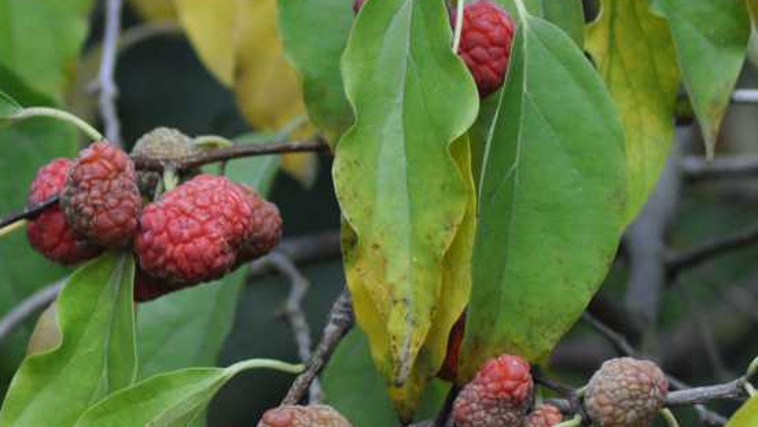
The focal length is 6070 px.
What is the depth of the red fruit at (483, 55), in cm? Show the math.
Opposite edges: (498, 4), (480, 97)
Real size ~ 2.2 cm
Size in pixels = sqrt((498 - 480)**2 + (97 - 4)**2) = 95 px
Distance = focal length * real size / size in pixels = 6070 * 2.2 / 95 = 140.6 cm
